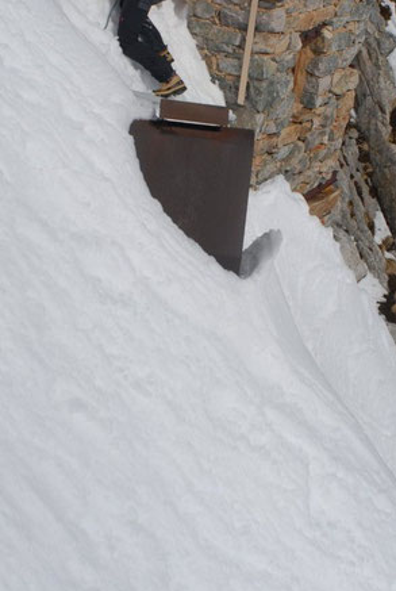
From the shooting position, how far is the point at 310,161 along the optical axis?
7.93 meters

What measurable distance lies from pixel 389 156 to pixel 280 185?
4473 millimetres

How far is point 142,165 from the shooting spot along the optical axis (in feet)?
12.7

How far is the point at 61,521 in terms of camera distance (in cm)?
230

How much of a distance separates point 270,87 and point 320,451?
402 cm

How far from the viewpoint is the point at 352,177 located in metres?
11.0

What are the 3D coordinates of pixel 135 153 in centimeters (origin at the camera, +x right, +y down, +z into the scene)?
(-37, -84, 390)

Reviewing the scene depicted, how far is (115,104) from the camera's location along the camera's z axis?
4.03 metres

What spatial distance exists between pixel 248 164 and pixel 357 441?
181 centimetres

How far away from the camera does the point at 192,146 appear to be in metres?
4.05

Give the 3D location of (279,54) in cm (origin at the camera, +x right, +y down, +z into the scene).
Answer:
(79, -236, 630)

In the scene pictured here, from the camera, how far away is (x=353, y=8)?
284 inches

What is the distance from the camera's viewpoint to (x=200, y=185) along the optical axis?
4.08 m

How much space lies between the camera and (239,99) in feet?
20.8

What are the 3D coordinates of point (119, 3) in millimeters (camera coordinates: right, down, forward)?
(-687, -2550, 5594)

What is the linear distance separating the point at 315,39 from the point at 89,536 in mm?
5845
